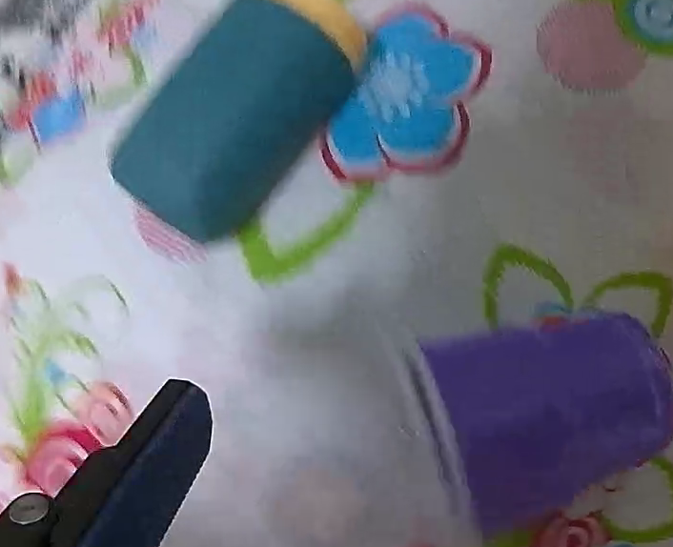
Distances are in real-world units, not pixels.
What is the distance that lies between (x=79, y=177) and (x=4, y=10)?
35.0 cm

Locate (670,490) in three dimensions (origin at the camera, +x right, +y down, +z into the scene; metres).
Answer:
(0.125, 0.088, 0.189)

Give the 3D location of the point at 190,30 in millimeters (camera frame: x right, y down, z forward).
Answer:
(-86, -131, 299)

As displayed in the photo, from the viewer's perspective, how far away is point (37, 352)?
26.8 centimetres

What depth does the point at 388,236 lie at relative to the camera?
242mm

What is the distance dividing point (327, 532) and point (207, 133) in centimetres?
16.1

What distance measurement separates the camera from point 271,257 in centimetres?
25.2

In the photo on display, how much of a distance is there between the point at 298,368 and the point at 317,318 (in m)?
0.022

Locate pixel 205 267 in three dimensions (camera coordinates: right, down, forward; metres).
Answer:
(-0.059, -0.002, 0.258)

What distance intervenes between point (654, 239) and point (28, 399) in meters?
0.301

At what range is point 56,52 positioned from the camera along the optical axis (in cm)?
32.2

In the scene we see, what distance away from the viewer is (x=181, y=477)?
0.351 feet

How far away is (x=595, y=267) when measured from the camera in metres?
0.219

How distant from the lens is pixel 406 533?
21.0 centimetres

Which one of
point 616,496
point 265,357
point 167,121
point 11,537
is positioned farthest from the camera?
point 265,357

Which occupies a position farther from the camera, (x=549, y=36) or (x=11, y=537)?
(x=549, y=36)

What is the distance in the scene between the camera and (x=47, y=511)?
0.253 feet

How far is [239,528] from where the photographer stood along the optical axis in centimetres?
22.5

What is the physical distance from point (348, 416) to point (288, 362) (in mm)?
33

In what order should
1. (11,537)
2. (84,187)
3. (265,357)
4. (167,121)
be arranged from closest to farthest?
(11,537) < (167,121) < (265,357) < (84,187)

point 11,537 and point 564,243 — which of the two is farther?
point 564,243
